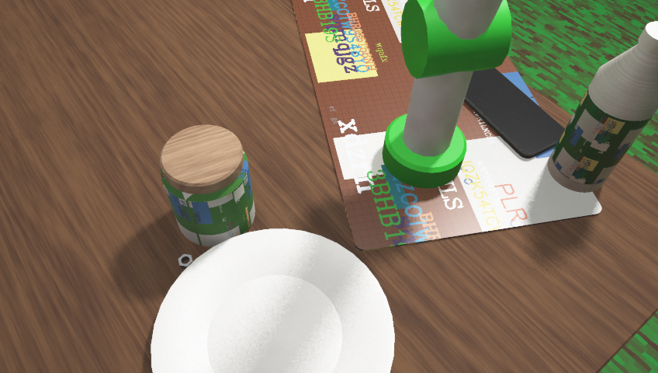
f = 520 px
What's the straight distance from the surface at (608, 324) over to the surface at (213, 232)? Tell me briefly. 381 mm or so.
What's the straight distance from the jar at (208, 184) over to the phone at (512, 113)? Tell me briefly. 389 mm or so.
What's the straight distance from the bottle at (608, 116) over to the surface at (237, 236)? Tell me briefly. 374 mm or so.
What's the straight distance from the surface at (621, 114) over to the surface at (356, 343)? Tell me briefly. 323 mm or so.
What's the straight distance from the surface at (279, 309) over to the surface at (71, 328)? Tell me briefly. 187 mm or so.
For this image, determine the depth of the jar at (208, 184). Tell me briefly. Roughly 446 mm from the viewpoint.
